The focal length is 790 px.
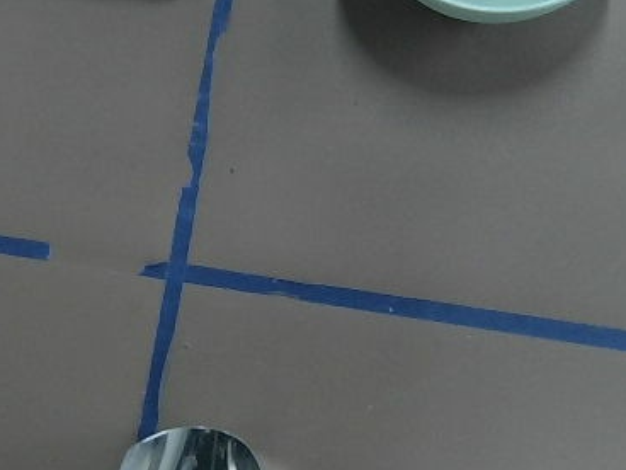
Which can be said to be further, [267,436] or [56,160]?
[56,160]

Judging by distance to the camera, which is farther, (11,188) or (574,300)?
(11,188)

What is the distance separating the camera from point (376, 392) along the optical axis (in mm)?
395

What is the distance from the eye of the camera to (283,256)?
1.340 feet

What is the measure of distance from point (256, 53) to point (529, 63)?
0.142 meters

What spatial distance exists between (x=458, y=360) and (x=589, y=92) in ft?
0.490

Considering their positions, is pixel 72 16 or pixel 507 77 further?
pixel 72 16

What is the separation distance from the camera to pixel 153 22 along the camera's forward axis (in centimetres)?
43.1

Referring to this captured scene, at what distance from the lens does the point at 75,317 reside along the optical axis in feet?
1.362

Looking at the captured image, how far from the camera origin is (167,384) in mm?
406

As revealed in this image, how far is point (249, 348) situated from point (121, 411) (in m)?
0.075

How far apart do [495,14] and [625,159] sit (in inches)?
3.94

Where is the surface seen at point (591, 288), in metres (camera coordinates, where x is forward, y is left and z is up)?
(0.392, -0.135, -0.026)

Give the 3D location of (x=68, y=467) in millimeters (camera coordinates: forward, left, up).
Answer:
(406, 128, -122)

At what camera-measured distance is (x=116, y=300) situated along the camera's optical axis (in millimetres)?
414

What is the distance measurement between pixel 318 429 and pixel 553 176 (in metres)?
0.173

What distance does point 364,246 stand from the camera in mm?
405

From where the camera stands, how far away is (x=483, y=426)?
38.9 centimetres

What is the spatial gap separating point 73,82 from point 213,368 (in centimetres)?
17.6

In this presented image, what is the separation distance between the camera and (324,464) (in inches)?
15.49

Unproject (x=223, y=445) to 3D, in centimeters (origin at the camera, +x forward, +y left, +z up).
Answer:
(38.7, 4.4, -10.4)
